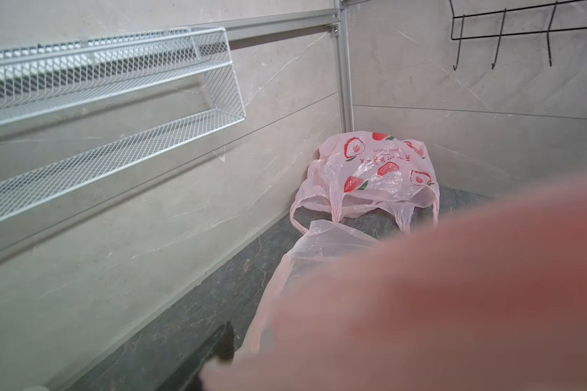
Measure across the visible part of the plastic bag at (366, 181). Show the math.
Physical size ≈ 34.3 cm
Edges: (303, 182), (435, 180)
Apparent size = √((435 - 303)² + (182 - 180)²) = 132 px
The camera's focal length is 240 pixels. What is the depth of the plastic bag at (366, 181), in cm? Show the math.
Distance from the camera = focal length · physical size / apparent size = 240 · 34.3 / 132 = 62.4 cm
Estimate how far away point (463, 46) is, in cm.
54.7
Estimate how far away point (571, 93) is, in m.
0.476
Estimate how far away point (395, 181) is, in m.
0.607
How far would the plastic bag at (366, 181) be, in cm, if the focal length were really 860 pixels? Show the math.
Distance from the camera = focal length · physical size / apparent size = 860 · 34.3 / 132 = 223.5 cm
